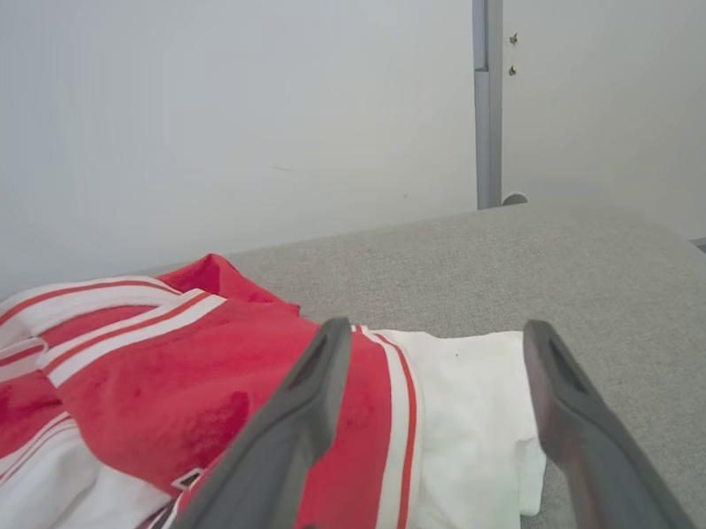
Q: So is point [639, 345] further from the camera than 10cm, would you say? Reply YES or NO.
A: YES.
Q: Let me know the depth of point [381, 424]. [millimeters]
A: 187mm.
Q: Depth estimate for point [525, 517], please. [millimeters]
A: 192mm.
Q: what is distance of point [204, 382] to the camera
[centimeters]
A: 18.5cm.
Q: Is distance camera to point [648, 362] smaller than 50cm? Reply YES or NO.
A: YES.
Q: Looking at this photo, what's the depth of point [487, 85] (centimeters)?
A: 55.9cm.
